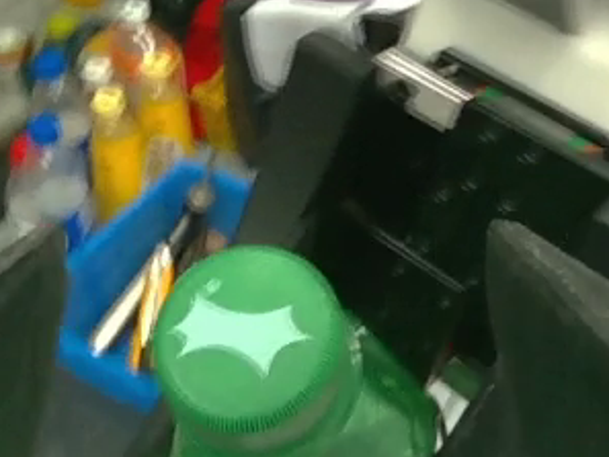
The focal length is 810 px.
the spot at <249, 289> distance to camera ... 123 mm.
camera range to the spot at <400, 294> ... 215 mm.
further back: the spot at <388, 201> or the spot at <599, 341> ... The spot at <388, 201>.
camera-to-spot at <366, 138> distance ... 201 mm.
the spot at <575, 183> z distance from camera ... 170 mm.
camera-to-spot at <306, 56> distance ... 187 mm.
